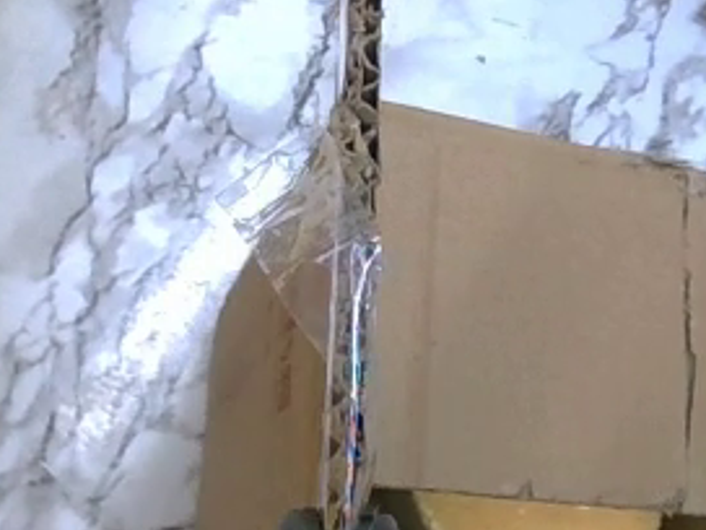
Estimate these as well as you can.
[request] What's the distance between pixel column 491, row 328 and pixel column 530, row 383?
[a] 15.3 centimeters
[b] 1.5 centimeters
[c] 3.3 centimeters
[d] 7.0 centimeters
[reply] [b] 1.5 centimeters
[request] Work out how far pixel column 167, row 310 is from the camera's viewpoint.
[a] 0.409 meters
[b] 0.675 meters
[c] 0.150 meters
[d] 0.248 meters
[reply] [a] 0.409 meters
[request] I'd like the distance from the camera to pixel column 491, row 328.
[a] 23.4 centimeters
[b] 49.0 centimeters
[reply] [a] 23.4 centimeters
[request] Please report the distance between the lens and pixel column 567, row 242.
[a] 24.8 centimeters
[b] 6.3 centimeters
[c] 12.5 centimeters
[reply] [a] 24.8 centimeters
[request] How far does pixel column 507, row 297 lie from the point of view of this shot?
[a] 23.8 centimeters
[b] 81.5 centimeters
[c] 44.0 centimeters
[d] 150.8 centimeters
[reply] [a] 23.8 centimeters
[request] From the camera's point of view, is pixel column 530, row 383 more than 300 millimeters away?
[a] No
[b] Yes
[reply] [a] No
